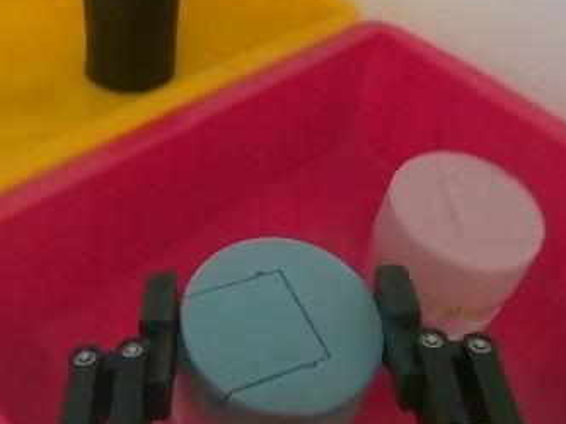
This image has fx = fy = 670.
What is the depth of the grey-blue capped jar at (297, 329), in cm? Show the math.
Actual size ≈ 4.7 cm
Edge pixels: (181, 329), (381, 329)
Apparent size = 381 − 181 = 200 px
Distance from the camera = focal length × actual size / apparent size = 670 × 4.7 / 200 = 15.7 cm
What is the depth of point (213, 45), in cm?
38.1
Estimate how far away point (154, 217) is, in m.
0.258
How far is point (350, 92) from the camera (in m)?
0.311
